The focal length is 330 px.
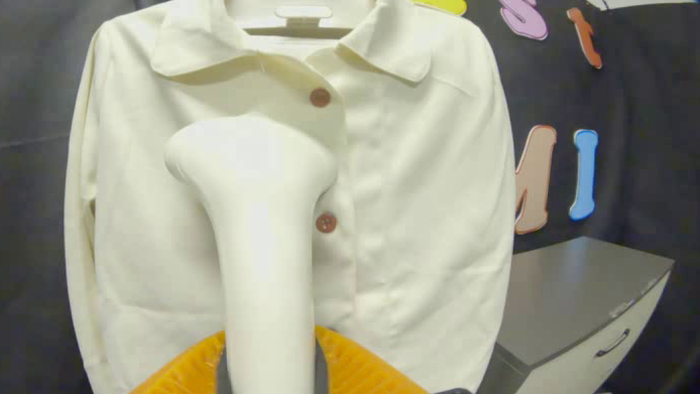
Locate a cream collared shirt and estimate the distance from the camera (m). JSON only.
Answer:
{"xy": [420, 198], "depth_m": 0.246}

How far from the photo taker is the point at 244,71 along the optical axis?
0.682 ft

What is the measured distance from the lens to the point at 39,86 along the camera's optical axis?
10.65 inches

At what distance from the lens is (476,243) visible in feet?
0.85

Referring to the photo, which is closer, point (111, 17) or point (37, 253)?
point (37, 253)

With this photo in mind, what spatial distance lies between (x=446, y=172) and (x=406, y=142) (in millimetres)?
42

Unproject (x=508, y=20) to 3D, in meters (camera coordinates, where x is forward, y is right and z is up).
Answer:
(0.665, 0.445, 0.502)

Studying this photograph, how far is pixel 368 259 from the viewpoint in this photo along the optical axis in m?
0.24

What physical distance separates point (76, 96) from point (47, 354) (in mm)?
417

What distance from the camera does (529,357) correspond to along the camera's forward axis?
270 mm

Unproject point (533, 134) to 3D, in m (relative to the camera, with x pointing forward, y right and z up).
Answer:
(0.706, 0.456, 0.165)

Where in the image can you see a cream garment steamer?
[263,268]

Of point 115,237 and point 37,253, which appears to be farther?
point 37,253

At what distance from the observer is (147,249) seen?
0.20 meters

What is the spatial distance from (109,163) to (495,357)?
42.4cm

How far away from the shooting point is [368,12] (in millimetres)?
234

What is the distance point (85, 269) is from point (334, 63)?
0.27 m

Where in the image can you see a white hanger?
(293, 7)

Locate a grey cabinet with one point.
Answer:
(581, 318)

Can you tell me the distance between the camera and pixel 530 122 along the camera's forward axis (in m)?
0.70

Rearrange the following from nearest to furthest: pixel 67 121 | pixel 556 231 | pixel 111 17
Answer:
pixel 67 121
pixel 111 17
pixel 556 231
